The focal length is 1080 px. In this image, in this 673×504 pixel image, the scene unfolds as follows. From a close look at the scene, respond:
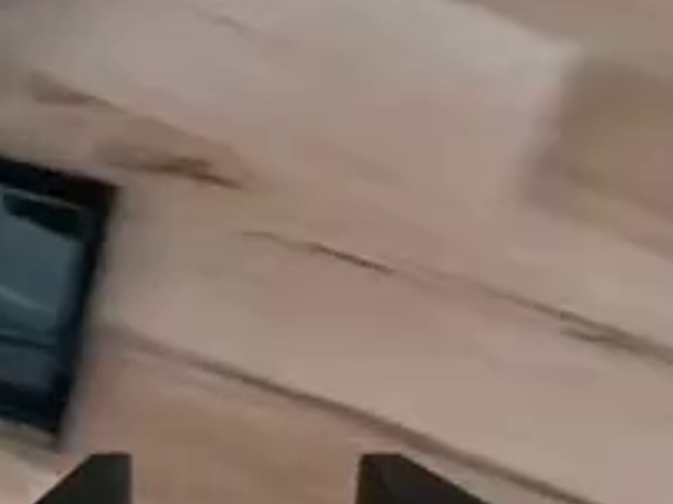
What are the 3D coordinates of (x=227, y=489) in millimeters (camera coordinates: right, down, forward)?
(-26, 55, 247)

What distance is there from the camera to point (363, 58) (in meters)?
0.228

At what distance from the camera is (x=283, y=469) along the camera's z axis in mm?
245

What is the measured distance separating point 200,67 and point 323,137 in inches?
1.17

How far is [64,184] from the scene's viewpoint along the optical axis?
23.1 cm

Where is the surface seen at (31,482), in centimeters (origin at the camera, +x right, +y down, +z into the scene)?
(-7.3, 5.5, 24.7)

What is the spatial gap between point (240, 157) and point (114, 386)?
0.060 meters

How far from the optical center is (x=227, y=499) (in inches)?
9.73

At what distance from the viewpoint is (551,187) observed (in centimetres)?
23.3

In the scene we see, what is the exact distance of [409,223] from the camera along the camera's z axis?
235 millimetres

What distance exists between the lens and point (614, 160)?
0.232m

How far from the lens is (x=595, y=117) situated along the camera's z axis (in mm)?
231

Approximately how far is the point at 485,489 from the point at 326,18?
0.356 ft

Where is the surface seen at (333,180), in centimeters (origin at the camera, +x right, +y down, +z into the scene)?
(-0.2, -1.5, 23.3)

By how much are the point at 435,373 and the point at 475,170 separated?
0.045 meters

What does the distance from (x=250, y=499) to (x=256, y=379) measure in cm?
2.9

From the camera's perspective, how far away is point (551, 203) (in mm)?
234

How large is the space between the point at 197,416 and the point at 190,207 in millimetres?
48
